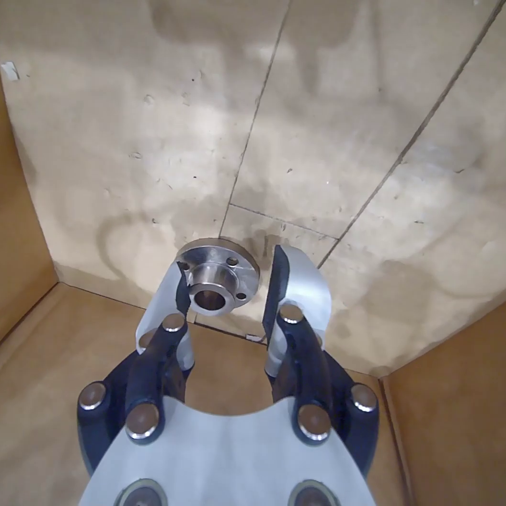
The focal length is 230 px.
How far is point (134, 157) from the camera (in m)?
0.114
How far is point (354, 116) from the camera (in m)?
0.088
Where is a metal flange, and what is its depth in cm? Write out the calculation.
Position in the image: (222, 273)
Edge pixels: (209, 238), (231, 310)
Size in pixels = √((231 − 209)² + (310 − 238)²) = 75 px
True size ≈ 4.7 cm
Depth = focal length × true size / size in pixels = 230 × 4.7 / 75 = 14.4 cm
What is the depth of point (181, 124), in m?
0.101
